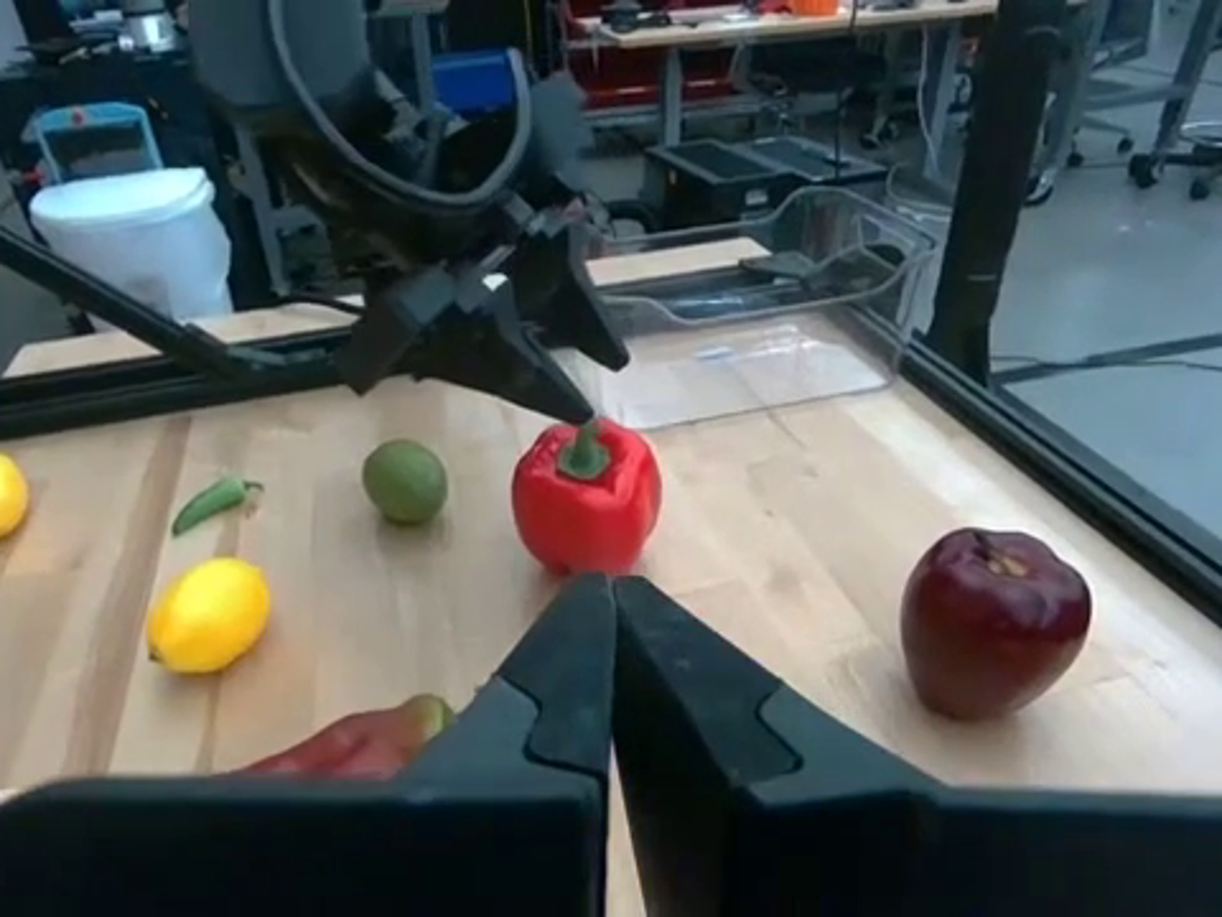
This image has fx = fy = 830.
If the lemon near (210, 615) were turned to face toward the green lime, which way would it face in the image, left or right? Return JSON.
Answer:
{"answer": "right"}
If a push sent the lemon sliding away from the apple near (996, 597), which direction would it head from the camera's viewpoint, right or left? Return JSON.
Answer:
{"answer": "left"}
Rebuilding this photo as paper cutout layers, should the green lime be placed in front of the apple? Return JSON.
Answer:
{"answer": "no"}
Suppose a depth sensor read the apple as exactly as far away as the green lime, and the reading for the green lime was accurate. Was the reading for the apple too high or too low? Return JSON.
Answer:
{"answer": "too high"}
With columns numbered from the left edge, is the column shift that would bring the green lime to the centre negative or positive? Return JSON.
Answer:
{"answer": "positive"}
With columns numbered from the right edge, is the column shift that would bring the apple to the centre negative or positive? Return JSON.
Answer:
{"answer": "positive"}
